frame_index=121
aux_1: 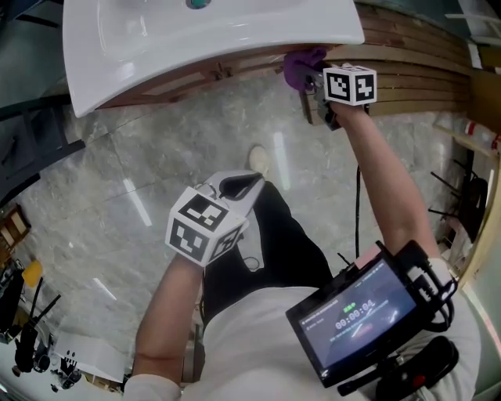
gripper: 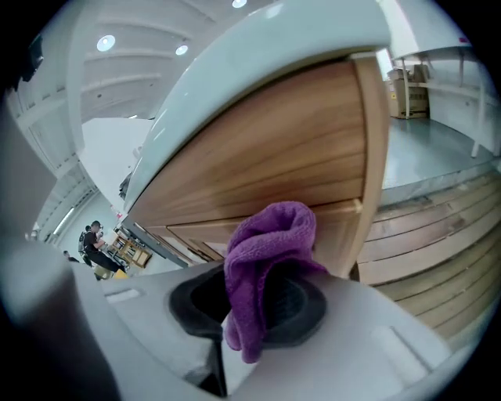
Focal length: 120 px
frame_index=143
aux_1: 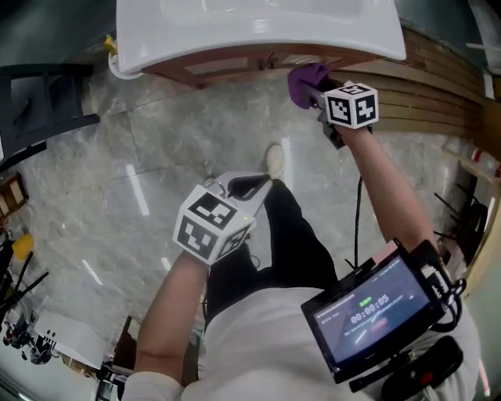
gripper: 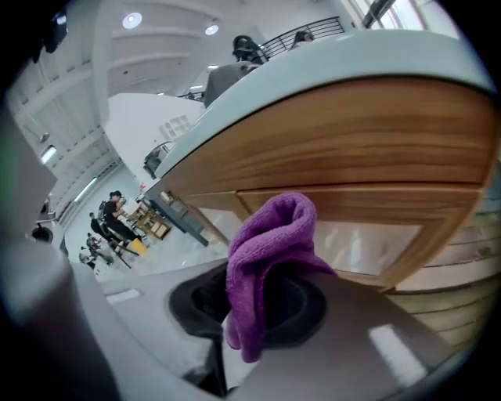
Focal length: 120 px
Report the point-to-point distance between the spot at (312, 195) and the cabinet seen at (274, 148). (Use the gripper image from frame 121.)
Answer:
0.04 metres
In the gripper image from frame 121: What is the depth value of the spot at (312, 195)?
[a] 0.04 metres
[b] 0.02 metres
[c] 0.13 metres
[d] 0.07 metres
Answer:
d
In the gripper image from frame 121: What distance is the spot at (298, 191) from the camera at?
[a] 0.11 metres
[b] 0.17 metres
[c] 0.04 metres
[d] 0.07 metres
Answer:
d
